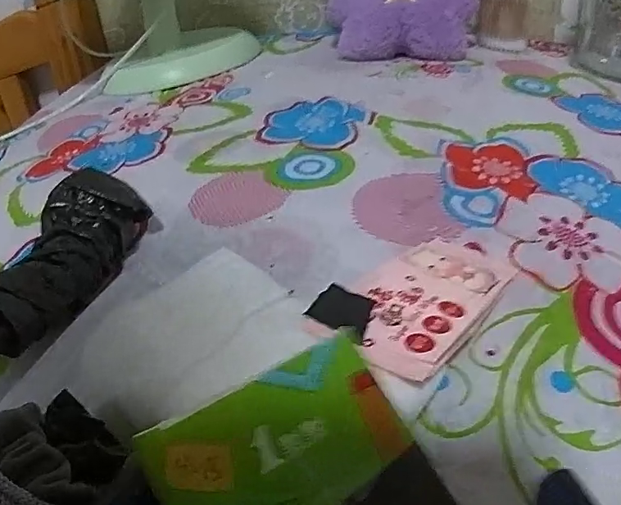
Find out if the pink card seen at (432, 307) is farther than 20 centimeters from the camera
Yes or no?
No.
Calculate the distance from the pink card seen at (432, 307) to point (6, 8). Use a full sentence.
From the pink card seen at (432, 307) to point (6, 8) it is 73.2 centimeters.
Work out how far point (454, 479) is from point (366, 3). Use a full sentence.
In the real scene, point (454, 479) and point (366, 3) are separated by 40.3 centimeters, point to point.
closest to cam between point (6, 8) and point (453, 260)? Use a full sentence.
Of point (453, 260) and point (6, 8), the one nearer the lens is point (453, 260).
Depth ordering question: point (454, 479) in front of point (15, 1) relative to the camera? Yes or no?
Yes.
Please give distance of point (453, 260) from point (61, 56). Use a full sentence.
In the real scene, point (453, 260) and point (61, 56) are separated by 59.9 centimeters, point to point.
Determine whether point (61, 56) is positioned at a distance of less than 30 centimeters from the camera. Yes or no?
No.
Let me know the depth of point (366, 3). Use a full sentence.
Relative to the camera, point (366, 3) sits at a depth of 41.0 centimeters.
